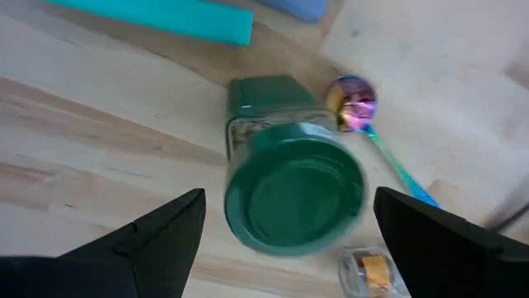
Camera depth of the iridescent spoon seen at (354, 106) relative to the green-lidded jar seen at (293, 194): farther.
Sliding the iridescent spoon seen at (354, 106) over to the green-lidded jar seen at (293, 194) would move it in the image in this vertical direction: down.
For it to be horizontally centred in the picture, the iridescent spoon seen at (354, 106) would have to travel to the left.
